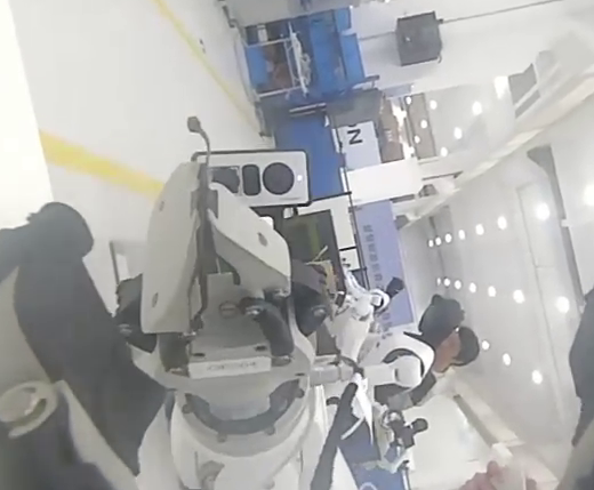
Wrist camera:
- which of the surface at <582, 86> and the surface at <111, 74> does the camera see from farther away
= surface at <582, 86>
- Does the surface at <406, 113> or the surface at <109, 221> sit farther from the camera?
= surface at <406, 113>
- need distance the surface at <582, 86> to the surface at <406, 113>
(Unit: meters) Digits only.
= 2.5
